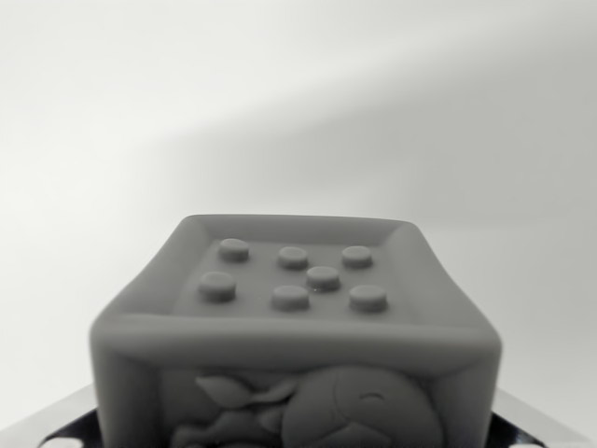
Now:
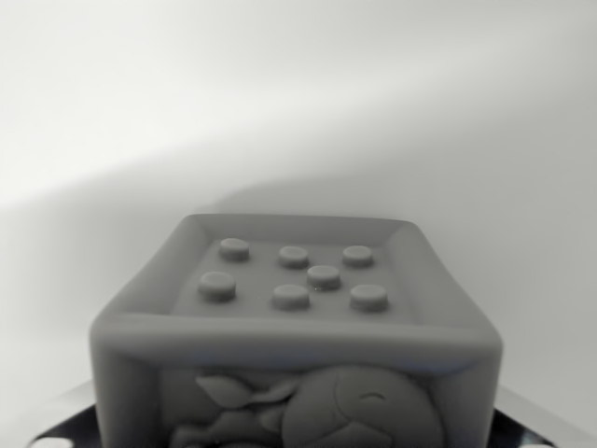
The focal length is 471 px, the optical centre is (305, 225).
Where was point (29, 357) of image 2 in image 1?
[139, 251]
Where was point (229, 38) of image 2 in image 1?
[261, 65]
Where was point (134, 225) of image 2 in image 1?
[204, 170]
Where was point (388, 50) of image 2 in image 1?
[347, 72]
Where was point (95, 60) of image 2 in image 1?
[187, 77]
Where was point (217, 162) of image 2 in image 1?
[252, 134]
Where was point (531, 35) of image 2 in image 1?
[423, 63]
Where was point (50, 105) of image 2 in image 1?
[161, 101]
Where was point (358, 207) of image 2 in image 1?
[332, 160]
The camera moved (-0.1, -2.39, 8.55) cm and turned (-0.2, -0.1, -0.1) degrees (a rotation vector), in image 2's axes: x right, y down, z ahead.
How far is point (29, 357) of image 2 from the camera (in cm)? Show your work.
In image 1: (139, 251)
Lens distortion: small
With the camera's turn undone = (139, 251) rotated by (0.2, 0.1, 0.1) degrees = (140, 249)
Shift in x = 140 − 29 = 111 px
Pixels from centre = 140 − 305 = -165 px
Depth = (focal length × move right − pixels from centre × move ahead) ÷ shift = (471 × (-0.1) − (-165) × 8.55) ÷ 111 = (-47.1 − (-1410.75)) ÷ 111 = 1363.65 ÷ 111 = 12.3 cm
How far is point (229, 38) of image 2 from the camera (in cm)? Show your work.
In image 1: (261, 65)
Lens distortion: small
With the camera's turn undone = (261, 65) rotated by (0.2, 0.1, 0.1) degrees = (262, 63)
Shift in x = 262 − 229 = 33 px
Pixels from centre = 262 − 305 = -43 px
Depth = (focal length × move right − pixels from centre × move ahead) ÷ shift = (471 × (-0.1) − (-43) × 8.55) ÷ 33 = (-47.1 − (-367.65)) ÷ 33 = 320.55 ÷ 33 = 9.7 cm
